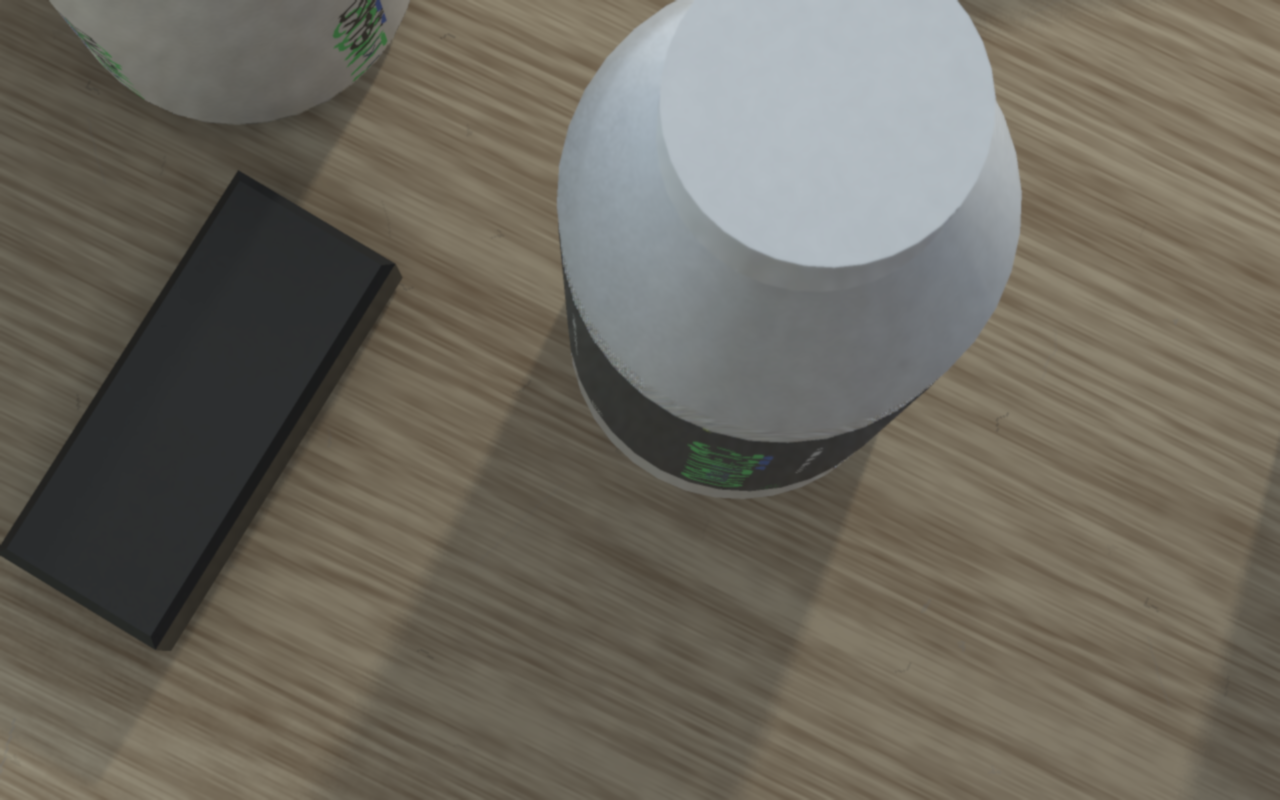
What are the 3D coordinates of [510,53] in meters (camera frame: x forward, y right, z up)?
(0.341, -0.019, 0.052)

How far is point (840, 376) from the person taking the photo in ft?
0.761

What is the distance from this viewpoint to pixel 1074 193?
0.340 metres

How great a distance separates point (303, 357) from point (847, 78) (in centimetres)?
13.7

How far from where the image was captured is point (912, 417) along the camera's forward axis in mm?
336

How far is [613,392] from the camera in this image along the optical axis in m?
0.275

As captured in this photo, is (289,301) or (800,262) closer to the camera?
(800,262)

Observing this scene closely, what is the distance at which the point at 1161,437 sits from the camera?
0.336 m

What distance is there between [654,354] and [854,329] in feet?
0.075

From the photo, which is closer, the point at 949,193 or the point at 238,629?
the point at 949,193

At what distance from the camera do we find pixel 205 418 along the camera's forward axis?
320 millimetres

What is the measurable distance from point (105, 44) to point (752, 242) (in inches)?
5.33

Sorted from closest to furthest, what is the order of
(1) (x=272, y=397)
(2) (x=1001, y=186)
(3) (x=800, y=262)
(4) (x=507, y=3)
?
(3) (x=800, y=262) < (2) (x=1001, y=186) < (1) (x=272, y=397) < (4) (x=507, y=3)

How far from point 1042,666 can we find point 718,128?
0.503ft

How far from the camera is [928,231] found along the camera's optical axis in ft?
0.659

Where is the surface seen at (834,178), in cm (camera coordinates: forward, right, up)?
(20.1, 1.7, 2.0)

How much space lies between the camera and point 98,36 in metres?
0.300

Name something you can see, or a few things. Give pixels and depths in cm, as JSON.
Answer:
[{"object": "bottle", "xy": [780, 231], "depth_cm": 20.1}]
